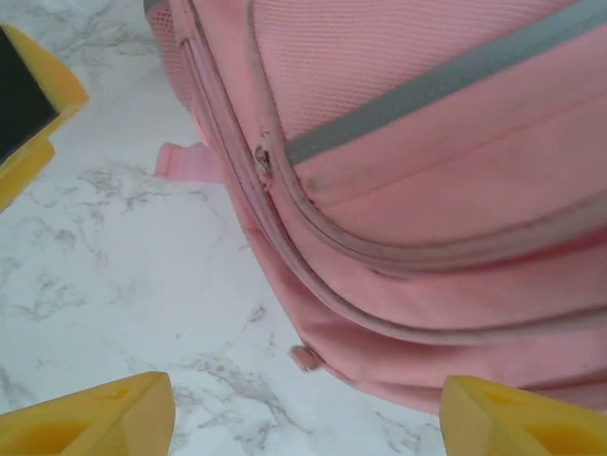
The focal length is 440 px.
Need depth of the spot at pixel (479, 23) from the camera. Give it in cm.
approx. 14.8 centimeters
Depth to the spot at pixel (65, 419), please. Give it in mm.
approx. 71 millimeters
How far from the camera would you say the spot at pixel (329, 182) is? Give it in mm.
approx. 156 millimeters
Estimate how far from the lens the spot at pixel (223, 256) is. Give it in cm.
approx. 29.8 centimeters
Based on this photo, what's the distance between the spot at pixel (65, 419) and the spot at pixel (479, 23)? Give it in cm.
approx. 16.2 centimeters
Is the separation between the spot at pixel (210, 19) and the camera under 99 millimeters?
no
